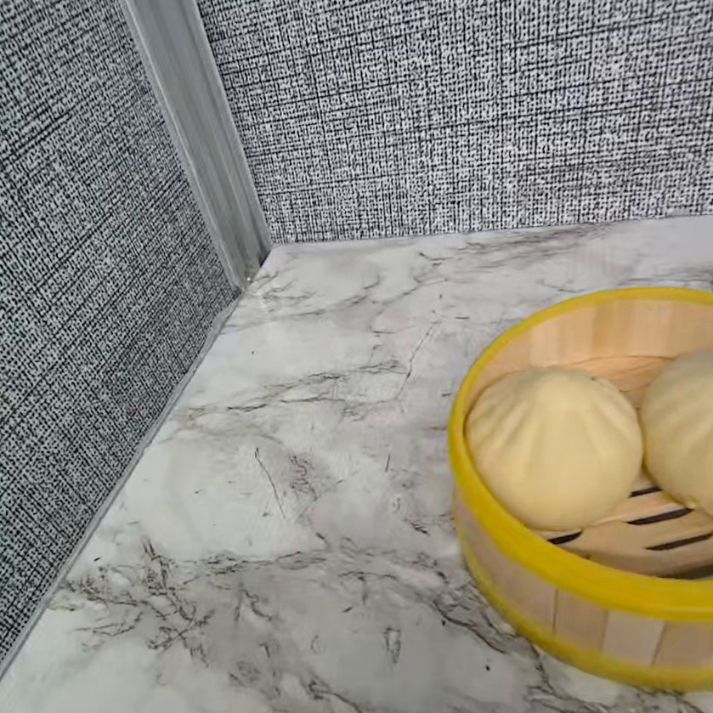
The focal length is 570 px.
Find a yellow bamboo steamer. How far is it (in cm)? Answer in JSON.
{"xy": [708, 599], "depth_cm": 17.8}
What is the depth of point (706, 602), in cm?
17.9
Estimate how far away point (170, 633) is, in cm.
28.6
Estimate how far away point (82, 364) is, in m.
0.440
